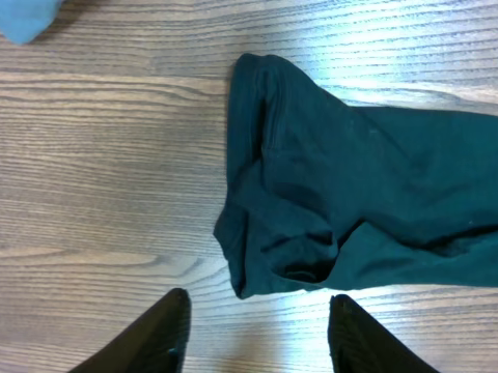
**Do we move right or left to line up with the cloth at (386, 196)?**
Right.

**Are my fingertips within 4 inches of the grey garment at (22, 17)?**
No.

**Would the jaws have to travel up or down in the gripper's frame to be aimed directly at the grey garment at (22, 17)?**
Up.

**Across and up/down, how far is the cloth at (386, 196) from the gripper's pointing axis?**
Right 4.1 inches, down 2.2 inches.

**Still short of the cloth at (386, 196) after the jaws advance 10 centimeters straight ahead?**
Yes.

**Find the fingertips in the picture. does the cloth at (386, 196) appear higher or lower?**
Higher.

